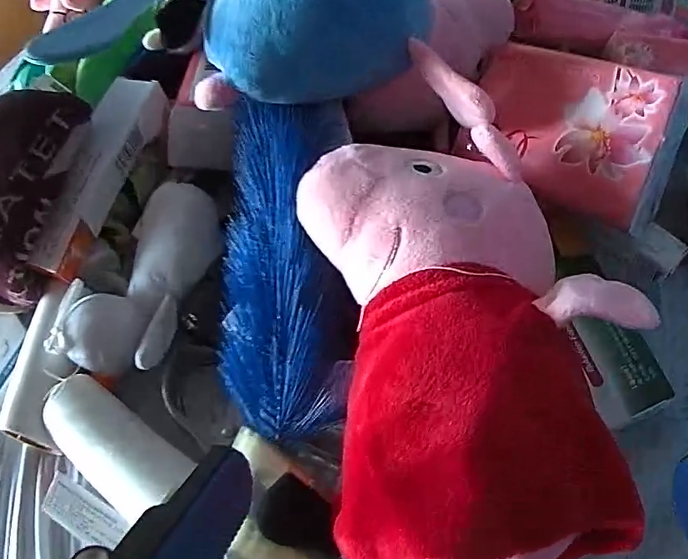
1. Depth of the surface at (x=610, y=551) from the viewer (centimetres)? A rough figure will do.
14 cm
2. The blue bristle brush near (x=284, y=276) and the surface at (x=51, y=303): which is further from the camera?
the surface at (x=51, y=303)
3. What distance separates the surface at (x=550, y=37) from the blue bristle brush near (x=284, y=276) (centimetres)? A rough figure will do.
23 cm
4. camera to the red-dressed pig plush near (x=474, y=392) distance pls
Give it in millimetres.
145 mm
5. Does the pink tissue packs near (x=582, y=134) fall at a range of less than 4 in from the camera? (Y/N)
N
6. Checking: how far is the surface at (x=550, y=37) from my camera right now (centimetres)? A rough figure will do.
29 cm
